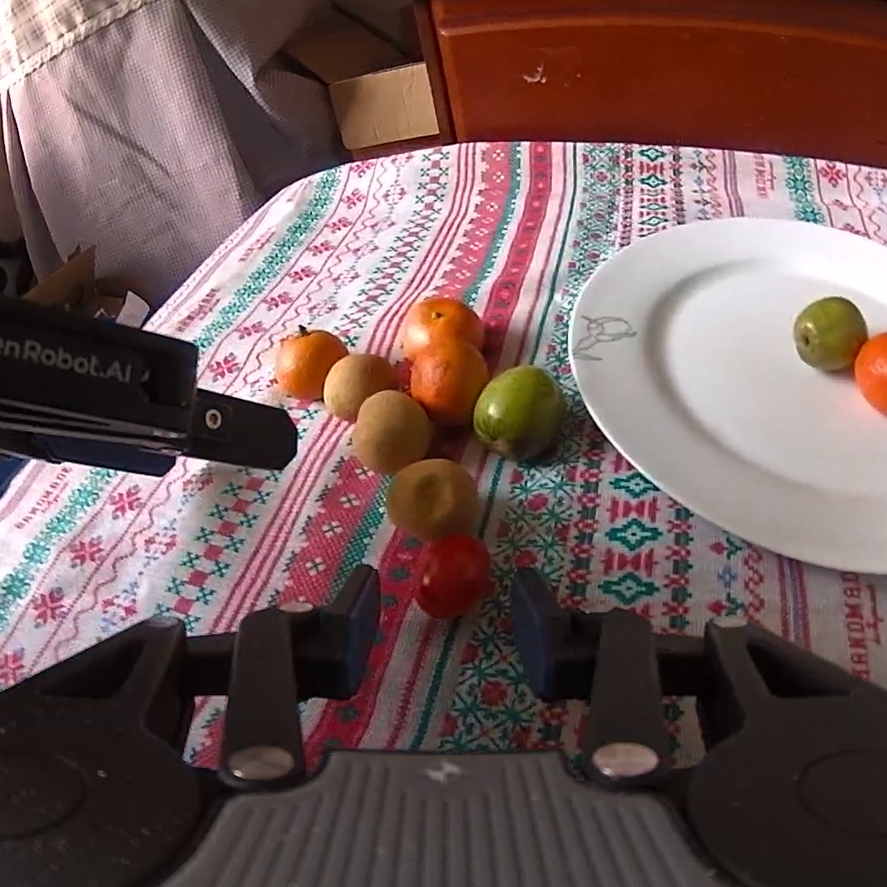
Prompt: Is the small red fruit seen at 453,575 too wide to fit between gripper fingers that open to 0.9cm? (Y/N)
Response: Y

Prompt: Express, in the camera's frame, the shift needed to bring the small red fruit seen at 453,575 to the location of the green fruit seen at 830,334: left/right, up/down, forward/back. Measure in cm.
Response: 14.0cm to the right, 7.6cm up, 2.6cm forward

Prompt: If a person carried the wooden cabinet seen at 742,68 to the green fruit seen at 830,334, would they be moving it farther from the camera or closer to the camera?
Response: closer

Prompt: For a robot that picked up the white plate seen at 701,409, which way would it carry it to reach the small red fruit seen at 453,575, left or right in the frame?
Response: left

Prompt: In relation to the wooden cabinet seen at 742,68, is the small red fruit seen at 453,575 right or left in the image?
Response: left

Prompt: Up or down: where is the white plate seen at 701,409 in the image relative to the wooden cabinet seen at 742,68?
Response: down

